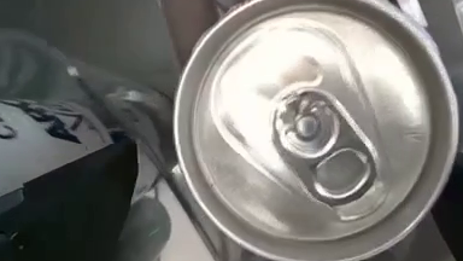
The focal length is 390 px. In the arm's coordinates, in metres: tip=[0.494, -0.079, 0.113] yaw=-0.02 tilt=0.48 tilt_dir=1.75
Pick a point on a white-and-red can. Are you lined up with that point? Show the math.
White-and-red can: pixel (315, 125)
Spot straight below the gripper: (279, 163)
Offset right in the image ≈ 0.009 m
Offset up in the image ≈ 0.010 m
Image right, in the arm's axes = (cos(yaw), sin(yaw)) = (cos(-0.02), sin(-0.02)) = (1.000, -0.020)
Image up, in the arm's axes = (-sin(yaw), cos(yaw)) = (0.020, 1.000)
Move = offset right × image right + offset up × image up = 0.009 × (1.000, -0.020) + 0.010 × (0.020, 1.000) = (0.009, 0.010) m
New position = tip + move = (0.494, -0.079) + (0.009, 0.010) = (0.503, -0.069) m
Length of the move = √(0.009² + 0.010²) = 0.013 m
Lined up (within 0.02 m)? 0.013 < 0.02, so yes
